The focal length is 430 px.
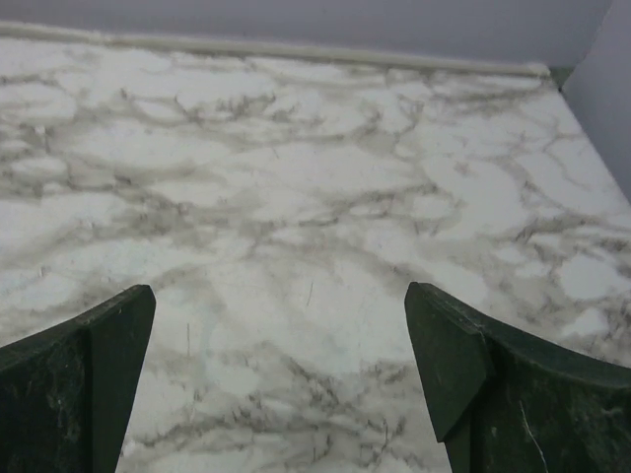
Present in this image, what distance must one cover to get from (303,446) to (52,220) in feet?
0.763

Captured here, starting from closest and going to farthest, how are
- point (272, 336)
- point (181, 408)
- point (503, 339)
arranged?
point (503, 339), point (181, 408), point (272, 336)

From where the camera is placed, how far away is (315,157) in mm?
372

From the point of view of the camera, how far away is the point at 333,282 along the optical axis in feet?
0.965

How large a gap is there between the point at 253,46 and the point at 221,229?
0.264 meters

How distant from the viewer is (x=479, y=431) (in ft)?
0.306

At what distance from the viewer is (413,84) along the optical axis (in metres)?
0.462

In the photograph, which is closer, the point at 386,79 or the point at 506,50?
the point at 386,79

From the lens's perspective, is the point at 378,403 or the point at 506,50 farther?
the point at 506,50

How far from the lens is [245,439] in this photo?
0.742 feet

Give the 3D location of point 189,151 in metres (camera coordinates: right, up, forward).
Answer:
(-0.107, 0.072, 0.360)

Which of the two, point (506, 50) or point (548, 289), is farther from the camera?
point (506, 50)

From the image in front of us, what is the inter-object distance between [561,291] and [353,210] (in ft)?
0.528

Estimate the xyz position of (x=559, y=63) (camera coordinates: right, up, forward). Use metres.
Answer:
(0.293, 0.208, 0.522)

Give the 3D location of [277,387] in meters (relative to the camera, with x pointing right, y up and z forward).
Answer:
(-0.022, -0.087, 0.245)

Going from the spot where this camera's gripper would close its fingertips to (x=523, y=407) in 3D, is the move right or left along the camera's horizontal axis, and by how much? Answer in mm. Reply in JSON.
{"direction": "right", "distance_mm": 49}

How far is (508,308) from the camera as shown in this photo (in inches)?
11.70

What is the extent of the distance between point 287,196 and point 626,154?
0.343 meters

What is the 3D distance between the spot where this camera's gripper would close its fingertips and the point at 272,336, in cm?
12.5

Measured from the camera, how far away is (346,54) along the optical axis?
484 millimetres

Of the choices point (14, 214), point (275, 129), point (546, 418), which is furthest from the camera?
point (275, 129)

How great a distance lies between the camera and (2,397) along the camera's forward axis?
0.070 m

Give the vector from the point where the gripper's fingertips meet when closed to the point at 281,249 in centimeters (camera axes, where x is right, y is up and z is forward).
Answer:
(-1.2, 1.0, 15.8)

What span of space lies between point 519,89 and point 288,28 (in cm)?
26.6

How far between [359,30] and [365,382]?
397 millimetres

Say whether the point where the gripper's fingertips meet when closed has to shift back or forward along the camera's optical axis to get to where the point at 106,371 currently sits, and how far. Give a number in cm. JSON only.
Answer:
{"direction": "back", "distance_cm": 4.0}

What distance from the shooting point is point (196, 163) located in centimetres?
35.2
